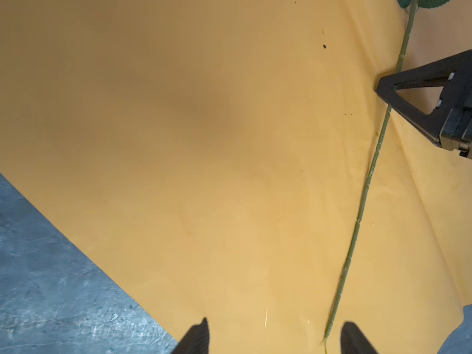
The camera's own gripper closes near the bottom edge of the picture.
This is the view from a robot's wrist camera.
the stem at 413,5 lateral displacement from the jaws: Right: 15 cm
the orange paper sheet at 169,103 lateral displacement from the jaws: Left: 7 cm
the stem at 413,5 up/down from approach axis (gripper frame): Up: 13 cm
the orange paper sheet vertical misalignment, end effector frame: Up: 6 cm
